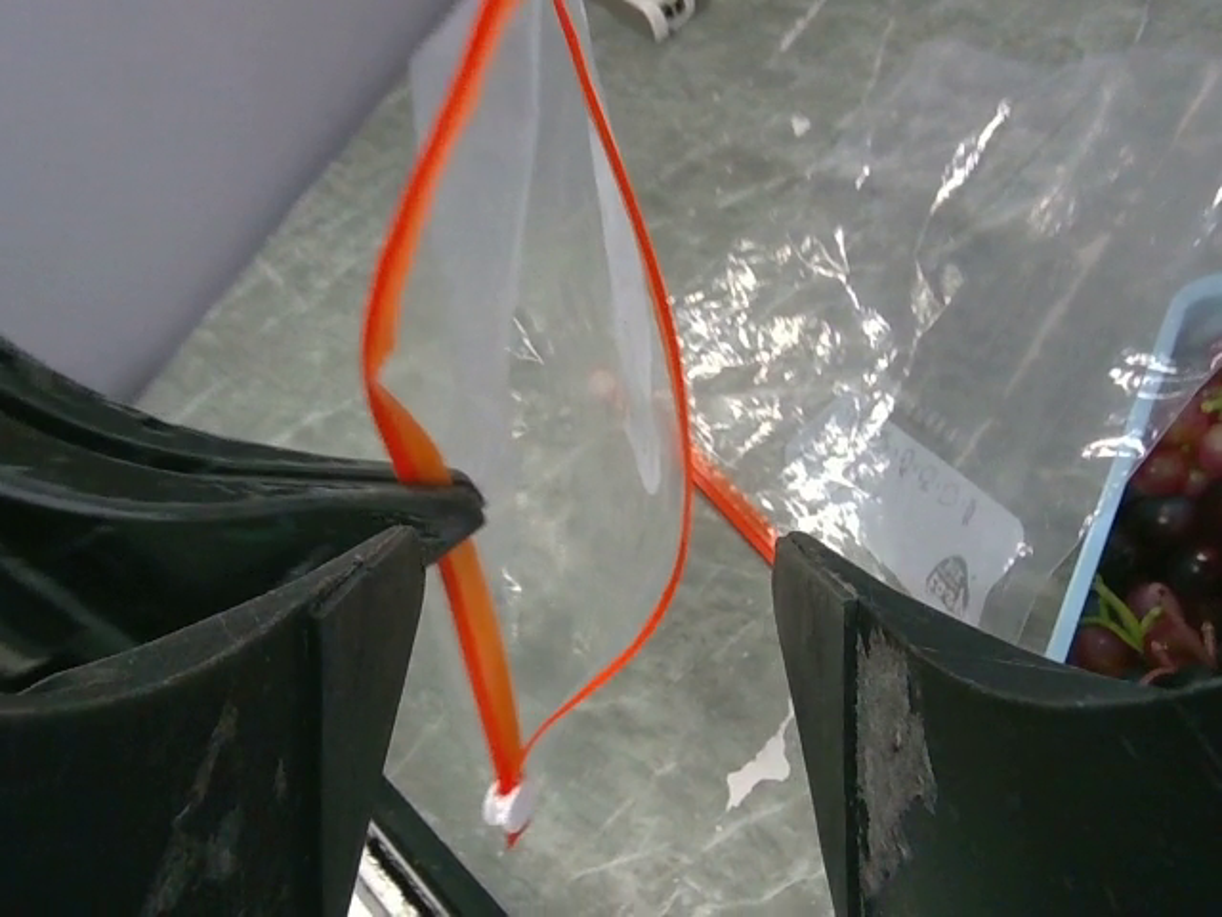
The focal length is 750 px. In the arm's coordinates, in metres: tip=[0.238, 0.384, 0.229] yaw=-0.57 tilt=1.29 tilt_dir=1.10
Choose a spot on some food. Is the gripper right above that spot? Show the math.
Food: at (1152, 635)
Going straight down, the gripper lands at: (781, 664)
Gap right in the image: about 0.137 m
Gap up in the image: about 0.000 m
Image right, in the arm's axes = (cos(yaw), sin(yaw)) = (cos(-0.57), sin(-0.57)) = (0.842, -0.540)
Image up, in the arm's axes = (-sin(yaw), cos(yaw)) = (0.540, 0.842)
Move = gap right * image right + gap up * image up = 0.137 * (0.842, -0.540) + 0.000 * (0.540, 0.842) = (0.115, -0.074) m
Goal = tip + move = (0.238, 0.384) + (0.115, -0.074) = (0.353, 0.310) m
Length of the move = sqrt(0.115^2 + (-0.074)^2) = 0.137 m
Lined up (within 0.02 m)? 0.137 >= 0.02, so no
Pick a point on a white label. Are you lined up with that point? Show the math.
White label: at (936, 530)
Going straight down, the gripper lands at: (781, 664)
Gap right in the image: about 0.075 m
Gap up in the image: about 0.056 m
Image right, in the arm's axes = (cos(yaw), sin(yaw)) = (cos(-0.57), sin(-0.57)) = (0.842, -0.540)
Image up, in the arm's axes = (-sin(yaw), cos(yaw)) = (0.540, 0.842)
Move = gap right * image right + gap up * image up = 0.075 * (0.842, -0.540) + 0.056 * (0.540, 0.842) = (0.093, 0.007) m
Goal = tip + move = (0.238, 0.384) + (0.093, 0.007) = (0.331, 0.391) m
Length of the move = sqrt(0.093^2 + 0.007^2) = 0.093 m
Lined up (within 0.02 m)? 0.093 >= 0.02, so no
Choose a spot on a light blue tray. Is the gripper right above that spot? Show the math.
Light blue tray: at (1190, 329)
Going straight down, the gripper lands at: (781, 664)
Gap right in the image: about 0.163 m
Gap up in the image: about 0.098 m
Image right, in the arm's axes = (cos(yaw), sin(yaw)) = (cos(-0.57), sin(-0.57)) = (0.842, -0.540)
Image up, in the arm's axes = (-sin(yaw), cos(yaw)) = (0.540, 0.842)
Move = gap right * image right + gap up * image up = 0.163 * (0.842, -0.540) + 0.098 * (0.540, 0.842) = (0.190, -0.006) m
Goal = tip + move = (0.238, 0.384) + (0.190, -0.006) = (0.428, 0.378) m
Length of the move = sqrt(0.190^2 + (-0.006)^2) = 0.190 m
Lined up (within 0.02 m)? 0.190 >= 0.02, so no
